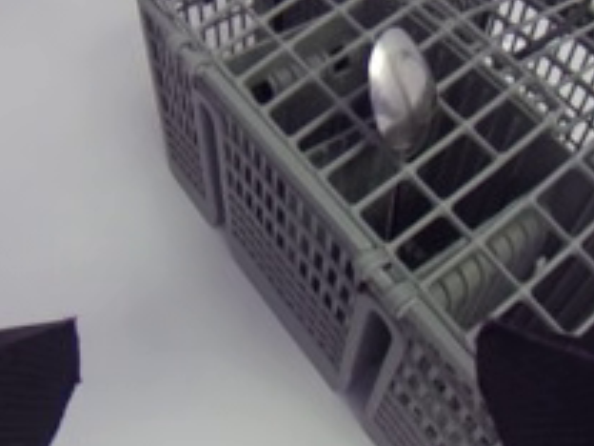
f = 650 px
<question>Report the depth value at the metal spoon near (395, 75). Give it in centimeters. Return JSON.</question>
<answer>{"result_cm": 18.9}</answer>
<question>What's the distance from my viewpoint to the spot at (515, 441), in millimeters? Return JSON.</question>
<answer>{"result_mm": 90}</answer>
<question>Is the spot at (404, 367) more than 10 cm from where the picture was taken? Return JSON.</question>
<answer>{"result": true}</answer>
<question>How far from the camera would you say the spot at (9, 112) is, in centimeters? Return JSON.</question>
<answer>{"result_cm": 35.0}</answer>
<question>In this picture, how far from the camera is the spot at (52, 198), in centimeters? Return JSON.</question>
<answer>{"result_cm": 31.7}</answer>
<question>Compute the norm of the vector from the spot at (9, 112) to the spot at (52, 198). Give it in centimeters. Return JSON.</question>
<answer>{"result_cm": 7.4}</answer>
